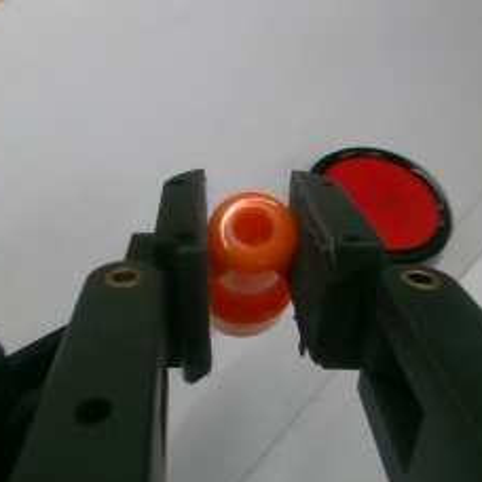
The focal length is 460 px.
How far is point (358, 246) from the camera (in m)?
0.08
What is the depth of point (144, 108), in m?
0.25
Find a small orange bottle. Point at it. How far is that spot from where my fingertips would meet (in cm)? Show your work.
Where the fingertips would meet: pixel (236, 234), depth ≈ 10.8 cm
Small orange bottle: pixel (250, 223), depth ≈ 10.5 cm
Ahead = object depth − fingertip depth = 10.5 − 10.8 = -0.3 cm
Right of the fingertips ≈ 0.3 cm
Down from the fingertips ≈ -0.2 cm
Straight-line distance = √(ahead² + right² + down²) = √((-0.3)² + 0.3² + (-0.2)²) = 0.5 cm
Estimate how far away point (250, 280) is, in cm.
10.4
